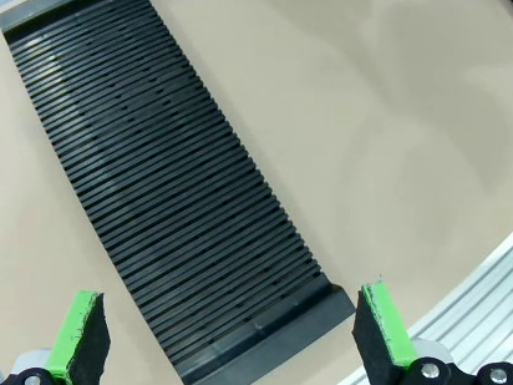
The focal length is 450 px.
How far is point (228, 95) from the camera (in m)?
0.521
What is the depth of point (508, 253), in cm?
68.1
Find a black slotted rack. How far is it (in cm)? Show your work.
Pixel: (227, 284)
Edges: (91, 220), (232, 131)
Span in pixels = √((232 − 91)² + (220 − 131)²) = 167 px
Physical span ≈ 17.4 cm
Distance from the camera = focal length × physical span ÷ span in pixels = 450 × 17.4 ÷ 167 = 46.9 cm
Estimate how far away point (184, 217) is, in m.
0.447
